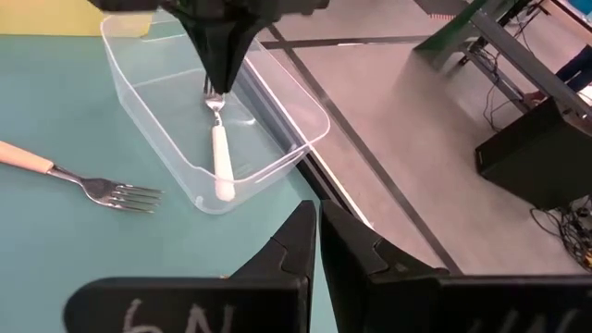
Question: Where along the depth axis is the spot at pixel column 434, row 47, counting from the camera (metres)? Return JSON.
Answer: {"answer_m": 2.669}

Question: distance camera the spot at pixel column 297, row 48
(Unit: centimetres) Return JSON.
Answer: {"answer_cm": 201.9}

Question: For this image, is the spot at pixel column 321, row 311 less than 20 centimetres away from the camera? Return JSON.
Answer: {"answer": false}

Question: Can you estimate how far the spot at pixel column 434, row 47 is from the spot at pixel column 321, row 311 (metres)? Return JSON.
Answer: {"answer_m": 2.938}

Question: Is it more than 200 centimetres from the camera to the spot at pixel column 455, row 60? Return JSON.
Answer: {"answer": true}

